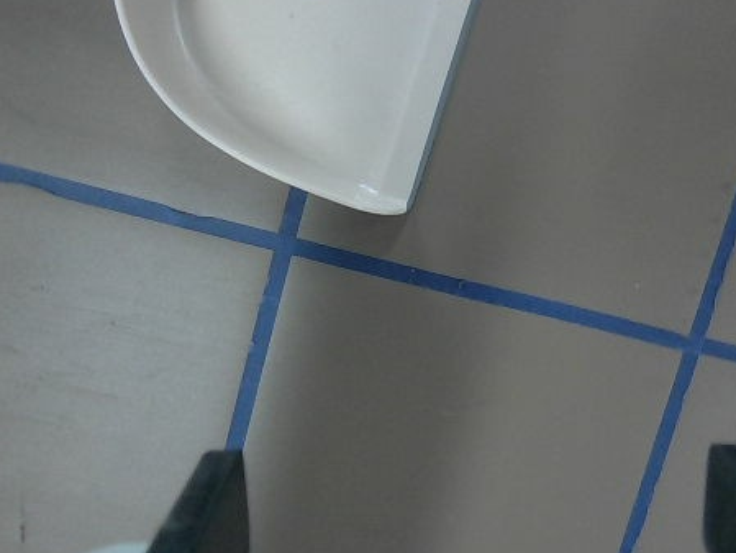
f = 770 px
> Need depth of pixel (523,109) from the camera. Give it in mm. Roughly is fine.
404
> Need depth of pixel (628,430) from the camera. Give it in mm. Roughly is fine.
436
> Need depth of pixel (171,530) from the camera. Give it in mm. Roughly is fine.
114
> Need depth of pixel (302,525) from the camera. Give it in mm. Roughly is fine.
442
> Need depth of pixel (281,215) from the camera. Give it in mm. Roughly is fine.
412
> Need depth of pixel (372,294) from the camera. Give it in mm. Roughly is fine.
420
> Give me the direct distance from pixel (302,525) to pixel (476,46). Give it in mm. Roughly is fine.
282
> How distant is pixel (628,430) from pixel (171,530)? Give it in mm. Roughly is fine.
373
